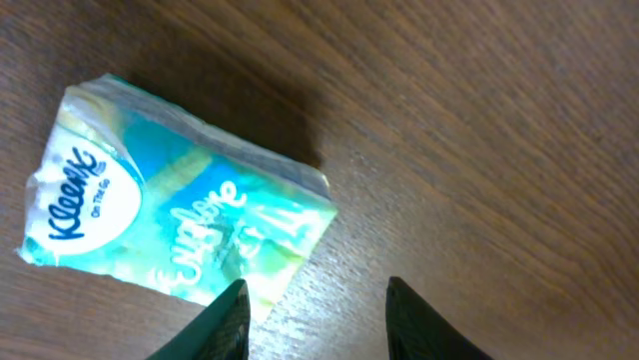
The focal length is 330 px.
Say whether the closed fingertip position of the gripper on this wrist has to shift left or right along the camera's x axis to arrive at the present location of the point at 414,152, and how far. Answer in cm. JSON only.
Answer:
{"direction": "right", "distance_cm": 3.7}

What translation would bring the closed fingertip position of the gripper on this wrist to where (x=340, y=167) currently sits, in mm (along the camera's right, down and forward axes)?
(9, -39, 25)

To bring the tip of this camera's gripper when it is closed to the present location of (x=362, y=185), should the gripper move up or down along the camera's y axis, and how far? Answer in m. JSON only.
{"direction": "up", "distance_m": 0.032}

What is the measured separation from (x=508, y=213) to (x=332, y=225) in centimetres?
7.9

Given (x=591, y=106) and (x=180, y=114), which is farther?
(x=591, y=106)

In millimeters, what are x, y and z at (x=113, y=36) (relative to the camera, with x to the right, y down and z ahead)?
(-60, -41, 92)

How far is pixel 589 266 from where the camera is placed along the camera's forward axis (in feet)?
0.541

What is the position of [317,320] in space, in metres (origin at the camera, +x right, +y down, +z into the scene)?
(-0.002, 0.064, 0.148)

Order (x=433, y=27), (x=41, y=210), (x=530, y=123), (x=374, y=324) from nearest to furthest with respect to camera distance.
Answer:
(x=41, y=210) → (x=433, y=27) → (x=530, y=123) → (x=374, y=324)

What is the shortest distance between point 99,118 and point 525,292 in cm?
19.5

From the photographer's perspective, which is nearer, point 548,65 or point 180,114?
point 180,114

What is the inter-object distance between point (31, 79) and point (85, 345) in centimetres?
10.6

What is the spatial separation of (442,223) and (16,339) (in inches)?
6.99

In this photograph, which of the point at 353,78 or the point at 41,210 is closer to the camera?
the point at 41,210

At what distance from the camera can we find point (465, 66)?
0.113m

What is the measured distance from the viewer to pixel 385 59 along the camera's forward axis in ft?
0.353

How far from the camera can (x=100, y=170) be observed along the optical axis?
0.079 m

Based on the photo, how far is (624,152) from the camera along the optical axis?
0.139 m

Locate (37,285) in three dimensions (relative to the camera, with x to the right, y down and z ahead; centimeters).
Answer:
(-10.5, 3.9, 11.9)

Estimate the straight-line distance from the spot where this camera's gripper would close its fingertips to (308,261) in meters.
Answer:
0.039

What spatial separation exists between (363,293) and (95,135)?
0.119 metres

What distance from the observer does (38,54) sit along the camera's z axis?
0.091 m

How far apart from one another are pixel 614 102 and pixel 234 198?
0.151 meters

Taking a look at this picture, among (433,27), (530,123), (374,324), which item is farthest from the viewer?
(374,324)

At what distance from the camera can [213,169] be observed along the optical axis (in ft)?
0.275

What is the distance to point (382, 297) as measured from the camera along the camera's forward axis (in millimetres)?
150

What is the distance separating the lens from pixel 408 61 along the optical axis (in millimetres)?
109
